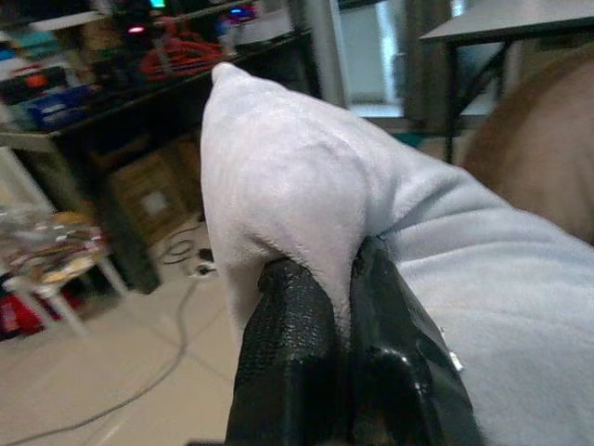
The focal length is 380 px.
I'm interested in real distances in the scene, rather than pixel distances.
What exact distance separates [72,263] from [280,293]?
4.611 ft

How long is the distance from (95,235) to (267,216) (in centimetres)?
141.3

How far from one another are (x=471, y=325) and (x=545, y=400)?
0.057 ft

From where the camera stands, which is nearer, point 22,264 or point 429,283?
point 429,283

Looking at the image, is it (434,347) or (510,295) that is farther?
(510,295)

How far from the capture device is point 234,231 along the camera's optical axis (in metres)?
0.085

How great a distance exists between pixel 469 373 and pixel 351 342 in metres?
0.024

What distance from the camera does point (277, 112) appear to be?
12.2cm

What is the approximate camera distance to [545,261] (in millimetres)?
98

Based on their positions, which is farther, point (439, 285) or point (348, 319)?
point (439, 285)

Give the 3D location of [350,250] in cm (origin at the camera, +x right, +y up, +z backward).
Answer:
(0.9, -0.6, -7.4)

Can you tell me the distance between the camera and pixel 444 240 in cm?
10.8

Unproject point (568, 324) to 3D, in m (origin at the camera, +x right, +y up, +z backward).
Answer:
(0.053, -0.021, -0.076)

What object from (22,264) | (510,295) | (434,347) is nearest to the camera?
(434,347)

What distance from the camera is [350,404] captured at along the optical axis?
2.47 inches

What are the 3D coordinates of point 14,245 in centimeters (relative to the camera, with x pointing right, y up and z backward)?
(-91.3, -8.1, -119.6)

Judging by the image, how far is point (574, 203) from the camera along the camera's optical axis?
0.654m

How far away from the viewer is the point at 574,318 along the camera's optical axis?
78 millimetres

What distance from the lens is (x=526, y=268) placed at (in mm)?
96

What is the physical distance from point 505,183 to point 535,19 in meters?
0.543

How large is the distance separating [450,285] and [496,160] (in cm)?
61.2

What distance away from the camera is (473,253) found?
106 mm

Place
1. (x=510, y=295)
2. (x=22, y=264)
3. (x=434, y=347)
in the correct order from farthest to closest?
(x=22, y=264), (x=510, y=295), (x=434, y=347)
